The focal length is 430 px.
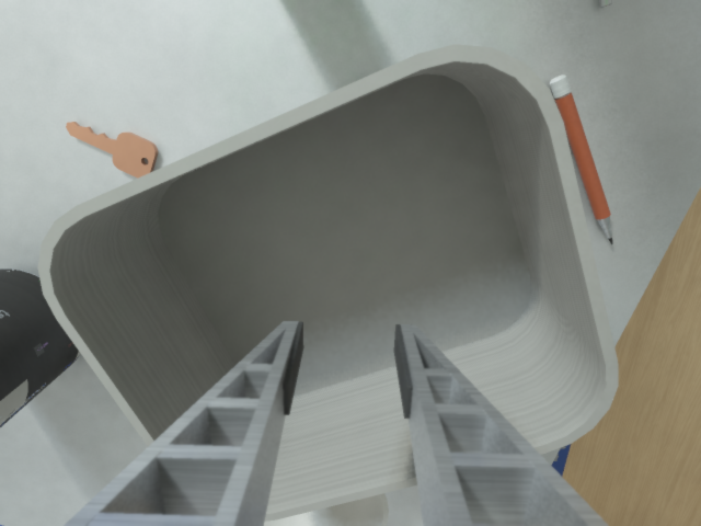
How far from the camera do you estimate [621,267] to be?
237 mm

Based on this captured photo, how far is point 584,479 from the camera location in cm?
130.4

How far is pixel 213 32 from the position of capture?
0.206m

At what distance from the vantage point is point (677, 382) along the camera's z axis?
1.164 meters

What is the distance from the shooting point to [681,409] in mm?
1193

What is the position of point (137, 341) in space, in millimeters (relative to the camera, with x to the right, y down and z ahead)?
(-97, 36, 197)

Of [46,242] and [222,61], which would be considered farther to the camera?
[222,61]

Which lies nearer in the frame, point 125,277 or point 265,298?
point 125,277

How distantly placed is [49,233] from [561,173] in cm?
17.5

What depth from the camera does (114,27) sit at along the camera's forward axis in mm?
208

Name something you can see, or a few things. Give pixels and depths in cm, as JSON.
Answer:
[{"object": "key", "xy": [121, 149], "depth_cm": 22.6}, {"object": "pen", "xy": [582, 152], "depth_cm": 21.0}, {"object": "bin", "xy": [353, 263], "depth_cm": 24.2}]

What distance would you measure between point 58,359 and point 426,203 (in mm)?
226

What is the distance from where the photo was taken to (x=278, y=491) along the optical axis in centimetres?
20.9

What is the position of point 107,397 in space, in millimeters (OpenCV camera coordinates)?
(-164, 91, 291)

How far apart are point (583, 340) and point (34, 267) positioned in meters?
0.298

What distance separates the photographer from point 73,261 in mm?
172

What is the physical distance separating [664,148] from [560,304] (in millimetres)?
99

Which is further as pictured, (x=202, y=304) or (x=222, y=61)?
(x=202, y=304)
